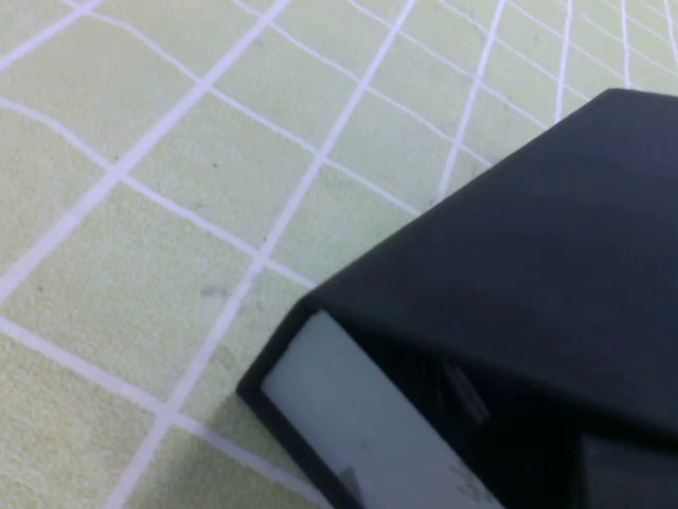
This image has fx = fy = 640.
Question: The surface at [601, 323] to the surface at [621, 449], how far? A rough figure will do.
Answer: Looks like 0.03 m.

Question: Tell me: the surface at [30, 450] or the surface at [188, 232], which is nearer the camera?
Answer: The surface at [30, 450] is closest.

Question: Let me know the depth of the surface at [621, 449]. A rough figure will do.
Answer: Close to 0.08 m.

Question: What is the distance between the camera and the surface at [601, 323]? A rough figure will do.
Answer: Depth: 0.10 m.

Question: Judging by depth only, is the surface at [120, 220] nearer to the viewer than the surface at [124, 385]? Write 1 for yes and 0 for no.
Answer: 0

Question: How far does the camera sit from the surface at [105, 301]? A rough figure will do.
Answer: Around 0.13 m.

